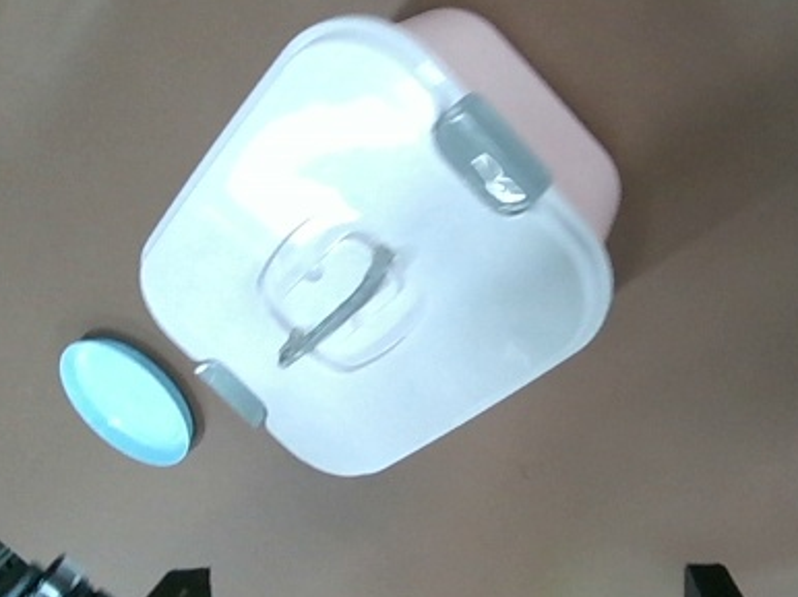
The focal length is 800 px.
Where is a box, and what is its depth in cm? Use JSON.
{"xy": [457, 352], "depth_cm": 50.7}
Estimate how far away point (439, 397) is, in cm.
53.8
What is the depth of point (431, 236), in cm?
46.4
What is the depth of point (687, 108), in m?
0.53
